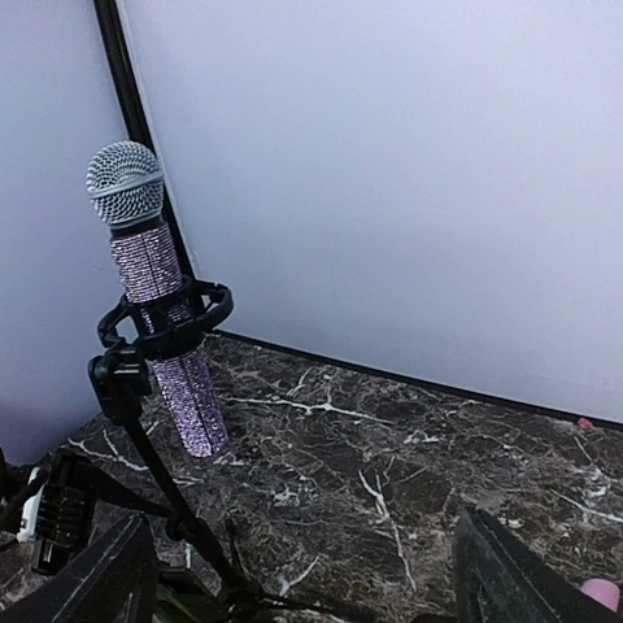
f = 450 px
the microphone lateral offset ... Left: 0.108 m.
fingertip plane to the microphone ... 0.192 m.
